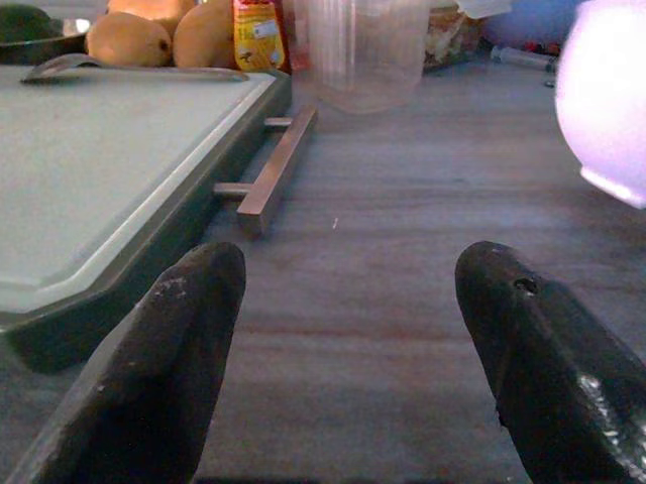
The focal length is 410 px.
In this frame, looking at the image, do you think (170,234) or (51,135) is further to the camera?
(51,135)

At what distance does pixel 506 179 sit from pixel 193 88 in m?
0.221

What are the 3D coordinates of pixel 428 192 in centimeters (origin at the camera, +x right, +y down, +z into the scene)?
(5.4, -2.6, 21.5)

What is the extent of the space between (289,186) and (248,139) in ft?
0.152

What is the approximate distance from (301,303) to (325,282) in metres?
0.014

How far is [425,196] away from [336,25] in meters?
0.151

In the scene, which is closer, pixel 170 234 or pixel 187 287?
pixel 187 287

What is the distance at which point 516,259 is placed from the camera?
8.5 centimetres

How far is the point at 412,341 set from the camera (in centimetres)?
13.9

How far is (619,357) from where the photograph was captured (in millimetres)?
59

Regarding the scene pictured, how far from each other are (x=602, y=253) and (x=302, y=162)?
158 mm

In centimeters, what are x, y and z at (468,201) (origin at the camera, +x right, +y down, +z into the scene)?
(7.2, -2.1, 20.8)

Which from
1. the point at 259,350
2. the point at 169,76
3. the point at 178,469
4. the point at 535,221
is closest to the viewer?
the point at 178,469

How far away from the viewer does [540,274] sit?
0.077 metres

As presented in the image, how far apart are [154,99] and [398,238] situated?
199 millimetres

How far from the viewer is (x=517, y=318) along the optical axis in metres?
0.071

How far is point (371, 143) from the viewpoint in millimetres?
265

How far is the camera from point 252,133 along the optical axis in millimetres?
251

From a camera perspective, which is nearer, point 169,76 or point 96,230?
point 96,230

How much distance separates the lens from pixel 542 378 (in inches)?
2.51

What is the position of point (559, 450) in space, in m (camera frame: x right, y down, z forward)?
(0.035, 0.031, 0.061)

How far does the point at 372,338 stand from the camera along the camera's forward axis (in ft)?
0.459

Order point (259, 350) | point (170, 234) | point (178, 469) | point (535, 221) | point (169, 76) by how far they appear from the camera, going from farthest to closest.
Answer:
point (169, 76) → point (535, 221) → point (170, 234) → point (259, 350) → point (178, 469)
